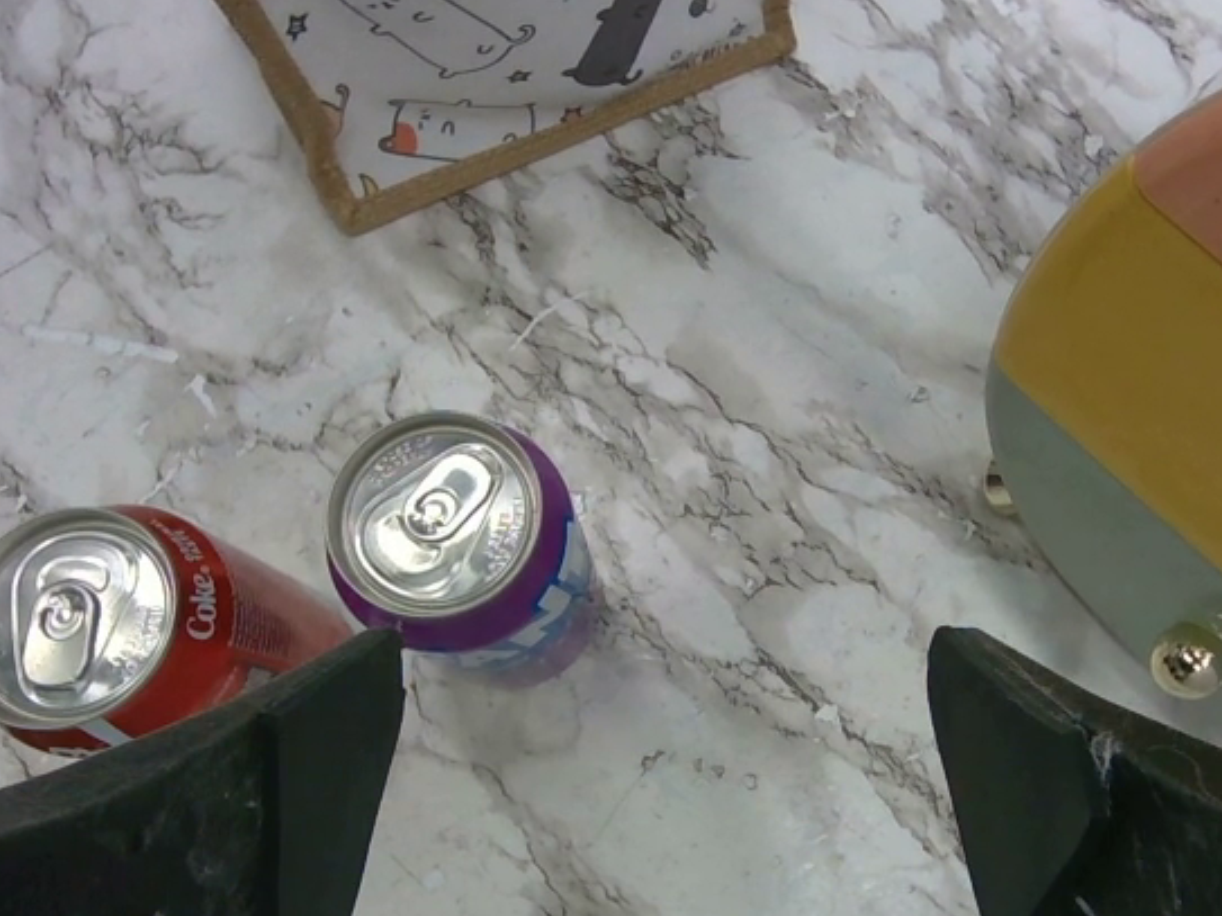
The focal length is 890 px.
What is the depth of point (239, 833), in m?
0.095
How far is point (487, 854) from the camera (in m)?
0.306
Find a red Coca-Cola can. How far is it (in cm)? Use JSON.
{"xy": [129, 622], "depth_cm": 21.2}
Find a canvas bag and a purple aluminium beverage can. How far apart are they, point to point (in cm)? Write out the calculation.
Canvas bag: at (415, 97), depth ≈ 34.1 cm
Purple aluminium beverage can: at (455, 536), depth ≈ 22.0 cm
Gap across the image ≈ 17.8 cm
Depth gap = 34.1 - 22.0 = 12.1 cm
Total distance = √(gap across the image² + depth gap²) = √(17.8² + 12.1²) = 21.5 cm
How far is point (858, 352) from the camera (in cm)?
36.2
